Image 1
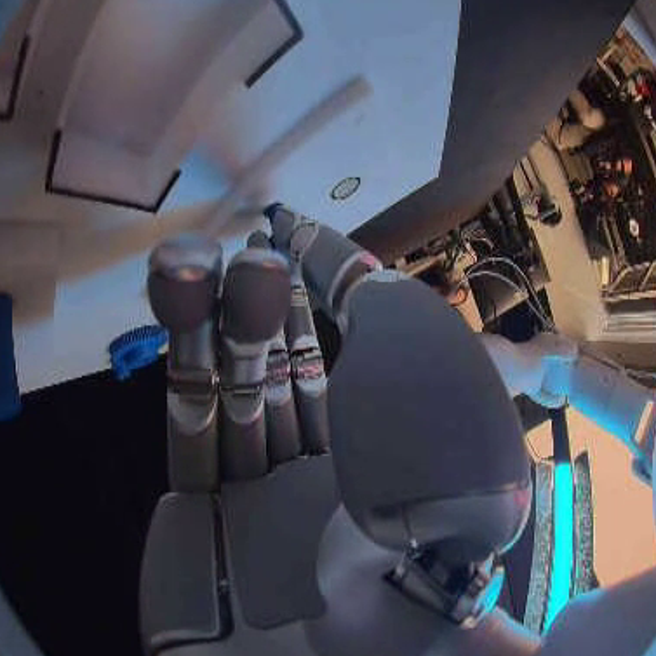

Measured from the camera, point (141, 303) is 0.144 m away.
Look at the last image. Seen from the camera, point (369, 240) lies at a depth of 0.315 m.
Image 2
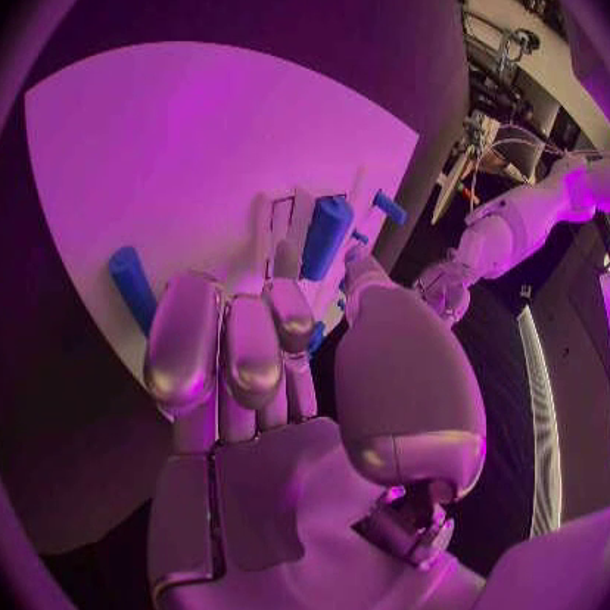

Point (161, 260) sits 0.092 m from the camera.
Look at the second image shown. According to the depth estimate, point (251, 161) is 0.102 m from the camera.
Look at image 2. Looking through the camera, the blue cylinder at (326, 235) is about 0.148 m away.
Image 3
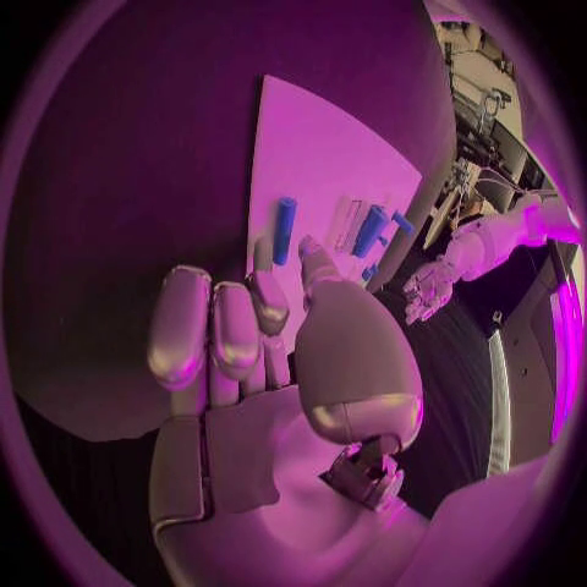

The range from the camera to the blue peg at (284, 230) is 0.132 m.
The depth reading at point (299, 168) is 0.121 m.
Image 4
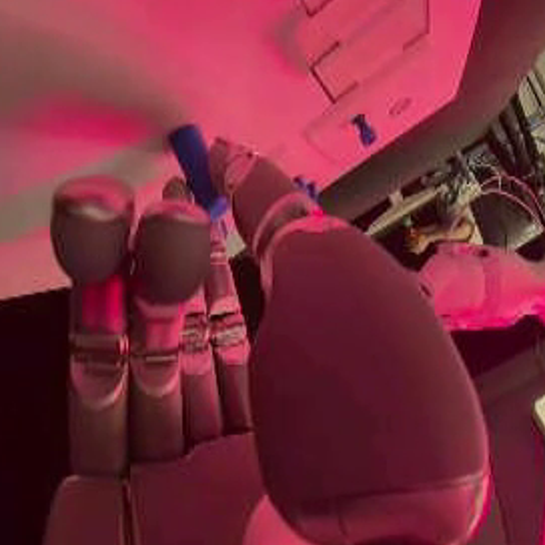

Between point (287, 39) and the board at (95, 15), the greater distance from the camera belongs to point (287, 39).
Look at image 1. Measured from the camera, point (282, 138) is 0.089 m away.
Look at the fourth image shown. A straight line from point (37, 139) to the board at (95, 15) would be 0.050 m long.
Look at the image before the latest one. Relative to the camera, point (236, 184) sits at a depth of 0.103 m.
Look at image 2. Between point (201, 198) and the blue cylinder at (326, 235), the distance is 0.091 m.
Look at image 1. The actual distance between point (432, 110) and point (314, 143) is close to 0.081 m.
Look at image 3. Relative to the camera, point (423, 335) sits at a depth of 1.039 m.
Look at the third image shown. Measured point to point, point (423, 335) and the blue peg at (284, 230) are 1.442 m apart.
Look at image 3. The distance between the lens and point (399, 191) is 0.241 m.
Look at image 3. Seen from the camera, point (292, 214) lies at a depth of 0.125 m.
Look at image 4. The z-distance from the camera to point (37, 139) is 0.079 m.
